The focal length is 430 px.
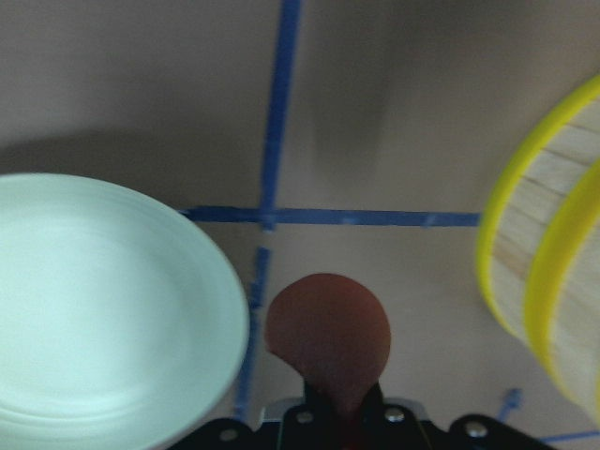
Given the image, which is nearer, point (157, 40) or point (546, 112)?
point (157, 40)

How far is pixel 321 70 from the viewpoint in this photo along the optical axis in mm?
224

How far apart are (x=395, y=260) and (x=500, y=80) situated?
12.4cm

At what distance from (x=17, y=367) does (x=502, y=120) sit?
0.323 m

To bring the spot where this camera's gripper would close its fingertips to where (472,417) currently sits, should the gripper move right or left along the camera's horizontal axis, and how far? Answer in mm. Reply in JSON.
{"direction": "right", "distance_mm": 31}

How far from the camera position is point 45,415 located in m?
0.274

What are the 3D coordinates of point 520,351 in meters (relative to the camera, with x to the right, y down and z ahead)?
(0.179, 0.102, 0.356)

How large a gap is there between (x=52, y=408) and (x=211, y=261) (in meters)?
0.149

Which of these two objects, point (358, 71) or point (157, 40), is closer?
point (157, 40)

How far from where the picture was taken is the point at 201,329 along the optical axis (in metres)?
0.268

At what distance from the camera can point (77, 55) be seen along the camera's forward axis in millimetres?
199

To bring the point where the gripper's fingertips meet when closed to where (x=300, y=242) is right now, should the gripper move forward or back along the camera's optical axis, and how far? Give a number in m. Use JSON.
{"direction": "forward", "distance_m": 0.107}

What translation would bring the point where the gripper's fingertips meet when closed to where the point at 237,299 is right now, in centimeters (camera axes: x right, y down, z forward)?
(-4.9, -1.6, 8.7)

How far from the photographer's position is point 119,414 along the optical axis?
0.931ft

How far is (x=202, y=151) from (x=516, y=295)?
20.2 centimetres

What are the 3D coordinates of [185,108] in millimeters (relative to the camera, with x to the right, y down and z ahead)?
(-59, -59, 218)

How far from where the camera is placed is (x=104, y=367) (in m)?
0.271

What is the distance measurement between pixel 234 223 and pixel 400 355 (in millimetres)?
169

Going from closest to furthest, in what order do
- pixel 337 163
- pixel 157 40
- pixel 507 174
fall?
pixel 157 40 < pixel 337 163 < pixel 507 174

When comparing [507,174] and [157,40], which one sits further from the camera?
[507,174]

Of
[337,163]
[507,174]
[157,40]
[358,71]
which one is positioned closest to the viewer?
[157,40]

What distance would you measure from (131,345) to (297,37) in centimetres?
20.3

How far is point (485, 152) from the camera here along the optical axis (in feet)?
0.868

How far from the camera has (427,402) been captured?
36.0 centimetres

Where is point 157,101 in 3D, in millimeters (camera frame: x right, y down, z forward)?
(-72, -62, 214)

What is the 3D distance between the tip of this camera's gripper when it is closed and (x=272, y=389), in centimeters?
17.2

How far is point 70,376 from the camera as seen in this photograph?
0.882 feet
